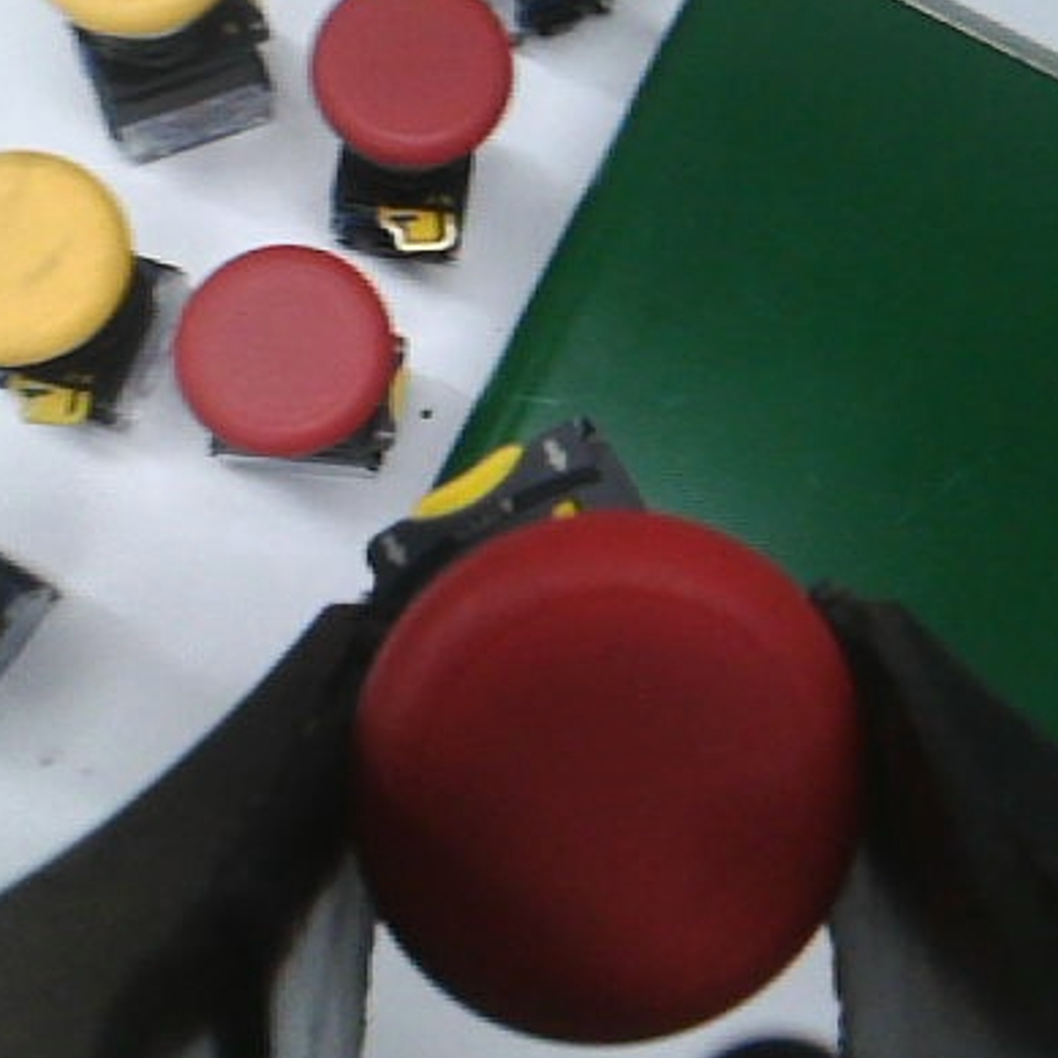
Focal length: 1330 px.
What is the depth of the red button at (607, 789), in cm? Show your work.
Real size ≈ 3.9 cm
Endpoints: (607, 512), (607, 1040)
Size in pixels = 1040 - 512 = 528 px
Distance = focal length · real size / size in pixels = 1330 · 3.9 / 528 = 9.8 cm
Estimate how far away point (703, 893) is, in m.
0.099
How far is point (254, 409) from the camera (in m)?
0.231
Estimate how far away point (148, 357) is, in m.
0.288
